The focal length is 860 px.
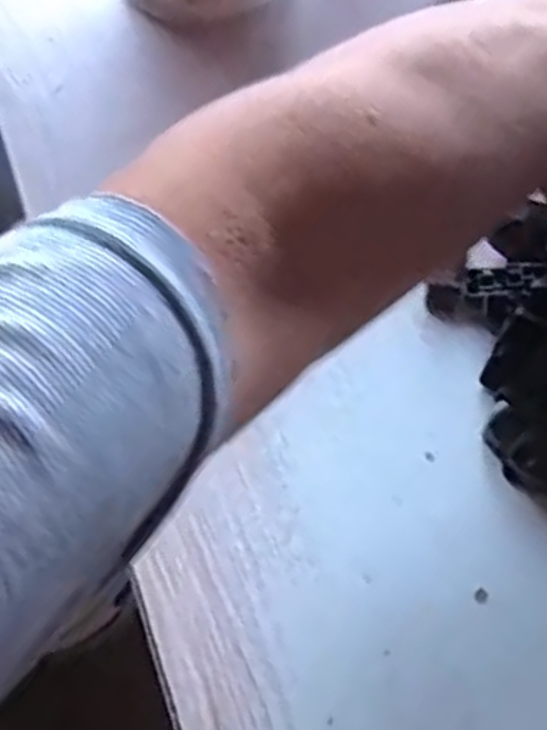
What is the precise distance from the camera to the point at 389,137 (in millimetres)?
240

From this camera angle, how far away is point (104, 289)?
0.204m

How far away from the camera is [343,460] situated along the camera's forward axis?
414 mm

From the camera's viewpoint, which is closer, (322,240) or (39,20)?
(322,240)

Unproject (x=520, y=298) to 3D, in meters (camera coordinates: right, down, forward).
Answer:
(0.122, -0.033, 0.425)

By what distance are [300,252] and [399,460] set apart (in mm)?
195

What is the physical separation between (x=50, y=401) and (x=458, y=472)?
0.262m

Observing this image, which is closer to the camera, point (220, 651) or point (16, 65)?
point (220, 651)

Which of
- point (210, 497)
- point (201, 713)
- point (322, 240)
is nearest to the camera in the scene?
point (322, 240)

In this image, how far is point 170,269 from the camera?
215 millimetres

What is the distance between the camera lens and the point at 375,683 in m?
0.368

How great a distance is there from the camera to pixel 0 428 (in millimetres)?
182

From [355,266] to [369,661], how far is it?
192 mm

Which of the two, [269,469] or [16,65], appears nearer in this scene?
[269,469]

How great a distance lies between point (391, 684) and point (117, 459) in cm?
22.1

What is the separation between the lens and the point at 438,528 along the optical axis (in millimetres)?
398

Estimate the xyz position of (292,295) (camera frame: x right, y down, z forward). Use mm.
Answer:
(5, -20, 246)

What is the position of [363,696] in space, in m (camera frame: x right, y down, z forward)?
(0.037, 0.136, 0.366)

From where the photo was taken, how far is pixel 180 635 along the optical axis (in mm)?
378

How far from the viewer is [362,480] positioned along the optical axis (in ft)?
1.342

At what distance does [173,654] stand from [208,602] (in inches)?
1.01

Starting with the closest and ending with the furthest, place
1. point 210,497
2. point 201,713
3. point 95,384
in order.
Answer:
point 95,384
point 201,713
point 210,497

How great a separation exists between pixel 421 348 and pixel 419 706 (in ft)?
0.538
